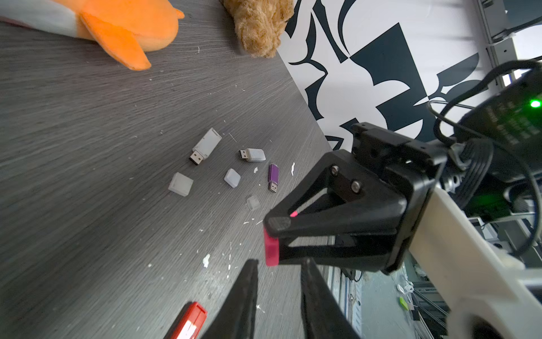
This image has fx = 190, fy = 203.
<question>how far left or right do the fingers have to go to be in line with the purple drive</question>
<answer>0.004 m left.</answer>
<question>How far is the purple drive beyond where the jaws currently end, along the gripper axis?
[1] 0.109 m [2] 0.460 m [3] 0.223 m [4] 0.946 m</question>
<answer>3</answer>
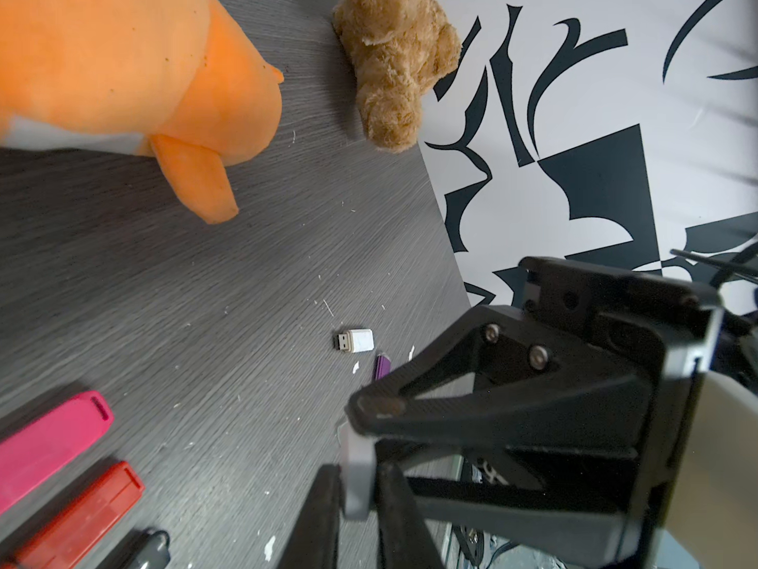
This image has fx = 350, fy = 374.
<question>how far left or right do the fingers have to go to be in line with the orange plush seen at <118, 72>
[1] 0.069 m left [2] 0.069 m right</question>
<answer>1</answer>
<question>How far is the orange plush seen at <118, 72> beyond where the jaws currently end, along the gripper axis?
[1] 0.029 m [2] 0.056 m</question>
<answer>2</answer>
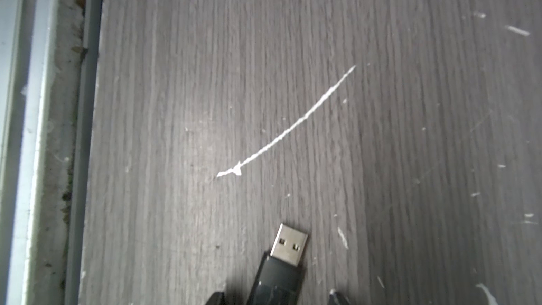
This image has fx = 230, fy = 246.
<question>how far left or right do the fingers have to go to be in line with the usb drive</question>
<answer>0.004 m left.</answer>
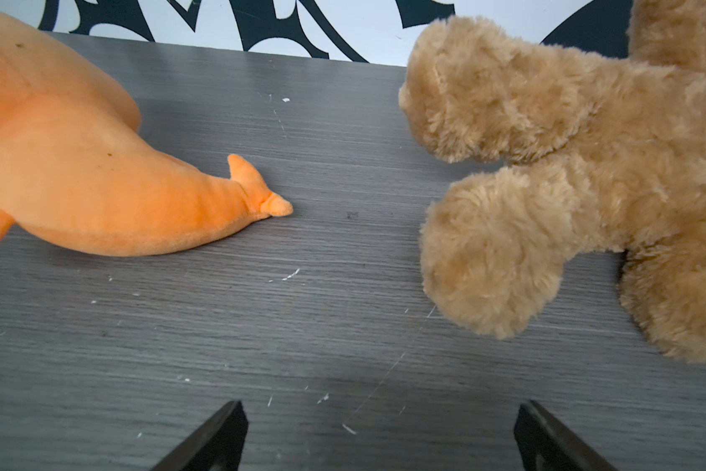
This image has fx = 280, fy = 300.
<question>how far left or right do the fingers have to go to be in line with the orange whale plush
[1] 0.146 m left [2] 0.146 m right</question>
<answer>1</answer>
